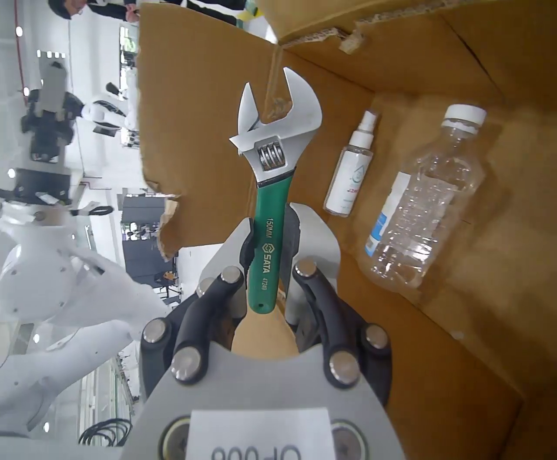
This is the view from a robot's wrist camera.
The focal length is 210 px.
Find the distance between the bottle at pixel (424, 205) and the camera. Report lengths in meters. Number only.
0.18
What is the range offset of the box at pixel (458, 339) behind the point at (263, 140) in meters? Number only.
0.09
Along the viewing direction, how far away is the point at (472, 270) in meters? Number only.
0.19
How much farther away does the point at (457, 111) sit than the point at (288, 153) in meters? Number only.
0.04
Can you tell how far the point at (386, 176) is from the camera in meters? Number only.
0.25
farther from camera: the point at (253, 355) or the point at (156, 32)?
point at (253, 355)
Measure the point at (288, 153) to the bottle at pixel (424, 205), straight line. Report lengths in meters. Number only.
0.15
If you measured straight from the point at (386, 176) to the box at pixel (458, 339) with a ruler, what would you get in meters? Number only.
0.19
